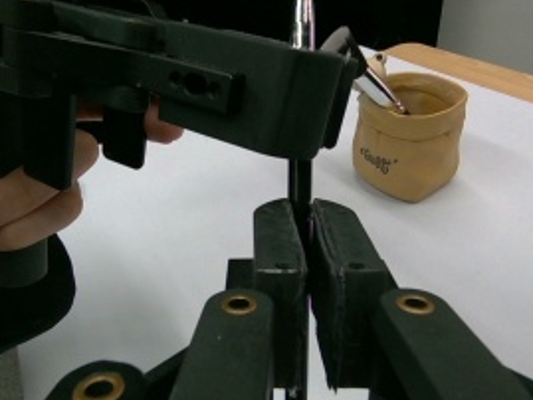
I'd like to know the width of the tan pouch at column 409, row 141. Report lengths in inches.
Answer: around 3.1 in
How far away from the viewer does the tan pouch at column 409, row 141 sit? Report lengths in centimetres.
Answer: around 30.8 cm
